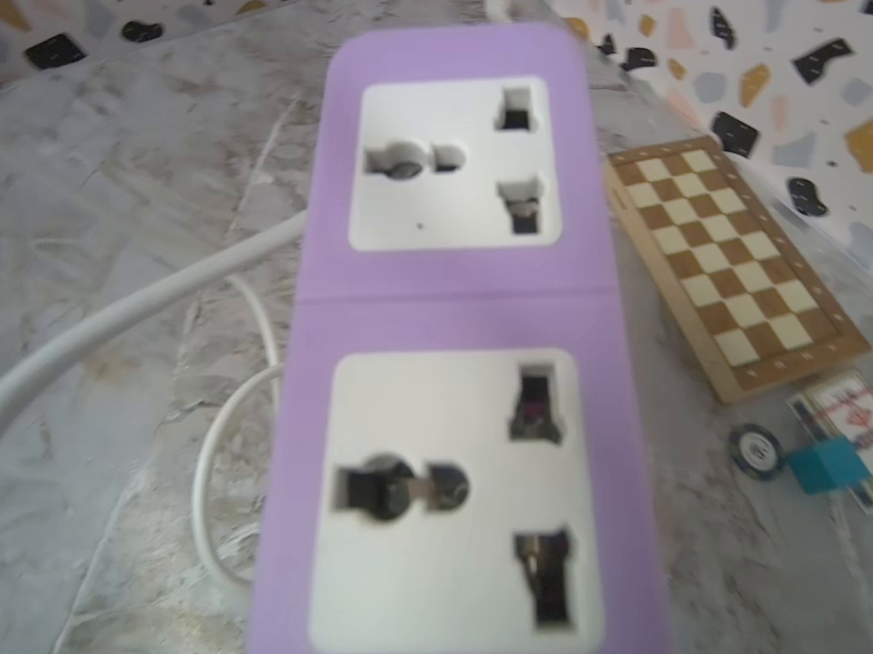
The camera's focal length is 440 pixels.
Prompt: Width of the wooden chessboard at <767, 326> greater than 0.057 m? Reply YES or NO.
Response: YES

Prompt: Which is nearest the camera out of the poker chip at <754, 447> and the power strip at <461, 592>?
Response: the power strip

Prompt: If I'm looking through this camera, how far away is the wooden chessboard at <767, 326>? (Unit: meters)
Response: 0.346 m

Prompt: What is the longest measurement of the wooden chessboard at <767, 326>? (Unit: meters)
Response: 0.238 m

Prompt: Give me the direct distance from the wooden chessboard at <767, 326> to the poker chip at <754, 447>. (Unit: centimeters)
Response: 9.0 cm

